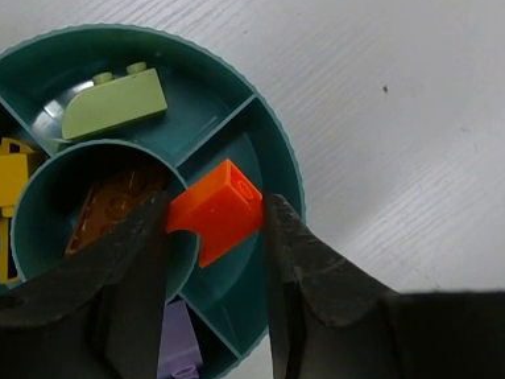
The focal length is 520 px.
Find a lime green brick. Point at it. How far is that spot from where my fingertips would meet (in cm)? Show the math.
Where the fingertips would meet: at (214, 203), depth ~ 14.9 cm
Lime green brick: at (115, 104), depth ~ 22.7 cm
Forward = object depth - fingertip depth = 22.7 - 14.9 = 7.8 cm
Right of the fingertips ~ -4.7 cm
Down from the fingertips ~ -3.5 cm
Total distance = sqrt(forward**2 + right**2 + down**2) = sqrt(7.8**2 + (-4.7)**2 + (-3.5)**2) = 9.8 cm
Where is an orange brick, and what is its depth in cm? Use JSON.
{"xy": [219, 206], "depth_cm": 14.0}
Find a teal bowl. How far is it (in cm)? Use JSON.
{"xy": [112, 33], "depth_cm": 19.9}
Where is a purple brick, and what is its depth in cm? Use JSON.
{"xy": [179, 350], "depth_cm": 18.4}
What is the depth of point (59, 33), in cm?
18.9
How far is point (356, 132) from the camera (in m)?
0.306
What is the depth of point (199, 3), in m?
0.291
